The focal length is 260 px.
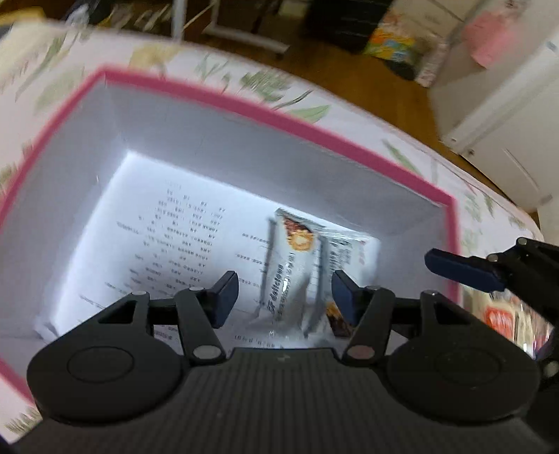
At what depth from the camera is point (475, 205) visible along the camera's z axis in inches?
13.20

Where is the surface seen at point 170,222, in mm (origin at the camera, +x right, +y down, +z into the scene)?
(-92, -3, 209)

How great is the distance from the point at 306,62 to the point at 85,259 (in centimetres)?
116.4

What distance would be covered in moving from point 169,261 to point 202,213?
1.95 inches

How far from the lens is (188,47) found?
11.34 inches

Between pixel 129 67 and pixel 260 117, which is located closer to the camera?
pixel 260 117

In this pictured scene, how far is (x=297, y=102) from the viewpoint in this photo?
0.980 feet

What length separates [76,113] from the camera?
0.405ft

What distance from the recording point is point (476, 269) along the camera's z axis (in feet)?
0.40

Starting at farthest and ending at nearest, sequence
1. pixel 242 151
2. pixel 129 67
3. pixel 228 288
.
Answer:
pixel 129 67 > pixel 242 151 > pixel 228 288

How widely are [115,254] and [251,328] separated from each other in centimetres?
12.6

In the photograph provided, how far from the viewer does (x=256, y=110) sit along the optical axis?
0.14m

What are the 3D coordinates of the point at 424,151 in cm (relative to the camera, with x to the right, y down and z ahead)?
(22.2, -11.4, 34.8)

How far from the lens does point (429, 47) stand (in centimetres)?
110.0

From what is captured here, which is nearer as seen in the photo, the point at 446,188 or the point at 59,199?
the point at 59,199

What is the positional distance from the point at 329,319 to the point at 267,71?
0.31 meters

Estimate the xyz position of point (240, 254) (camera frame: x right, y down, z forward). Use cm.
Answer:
(-3.3, 2.3, 21.8)

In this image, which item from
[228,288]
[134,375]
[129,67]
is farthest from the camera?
[129,67]

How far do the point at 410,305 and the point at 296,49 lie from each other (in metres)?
1.27

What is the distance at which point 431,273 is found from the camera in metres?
0.18

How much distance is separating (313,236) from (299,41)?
1.24 m

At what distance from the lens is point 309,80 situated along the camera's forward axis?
3.172ft
